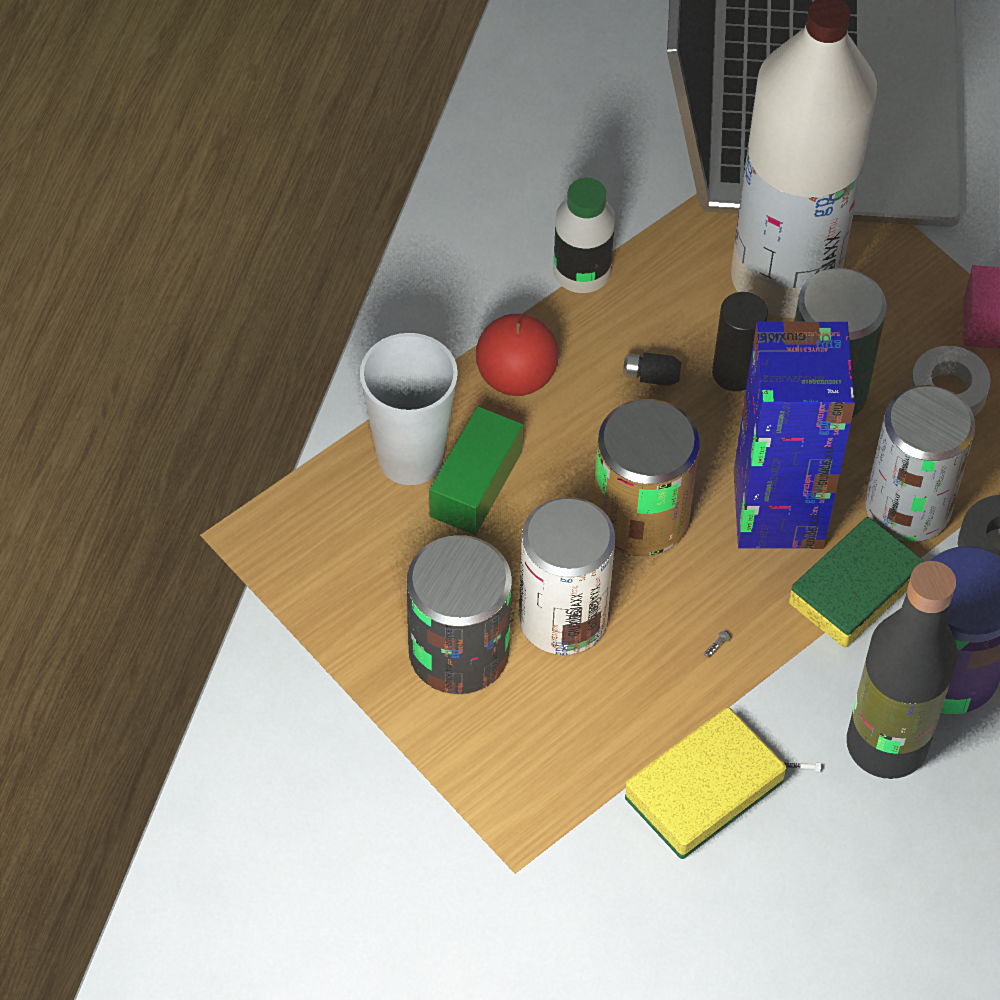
Checking: how far is the bolt at pixel x=717, y=643 from my camera right now?
Answer:
2.11 m
Check whether the distance from the camera to the box at pixel x=792, y=434 exceeds 5 m. Write 1 for yes and 0 for no.
Answer:
0
how far the sponge at pixel x=854, y=582 from the box at pixel x=792, y=434
Answer:
0.15 m
